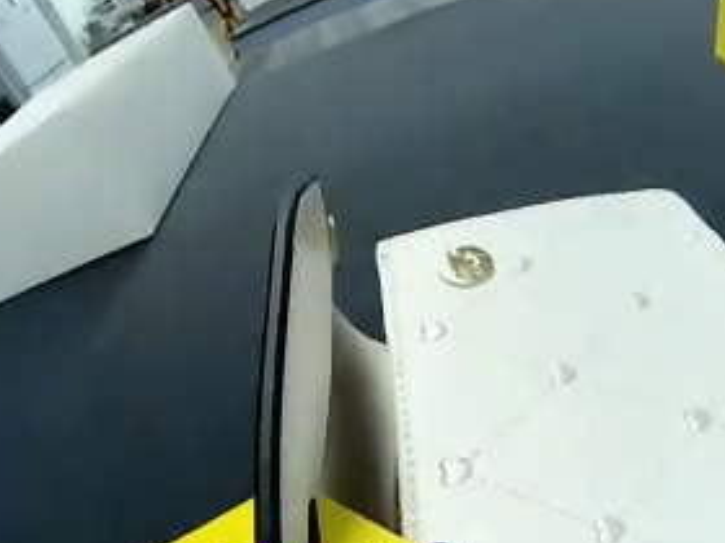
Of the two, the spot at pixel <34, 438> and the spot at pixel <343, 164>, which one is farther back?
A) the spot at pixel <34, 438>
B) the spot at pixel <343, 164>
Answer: B)
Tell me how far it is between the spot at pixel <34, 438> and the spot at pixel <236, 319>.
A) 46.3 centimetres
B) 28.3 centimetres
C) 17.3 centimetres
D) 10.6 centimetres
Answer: C)
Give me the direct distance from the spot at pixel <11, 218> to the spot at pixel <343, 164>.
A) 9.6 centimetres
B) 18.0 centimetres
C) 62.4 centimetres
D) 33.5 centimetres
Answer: D)
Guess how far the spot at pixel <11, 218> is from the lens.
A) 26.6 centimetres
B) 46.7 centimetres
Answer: B)
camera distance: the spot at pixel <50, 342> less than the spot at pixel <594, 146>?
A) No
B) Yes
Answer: A)
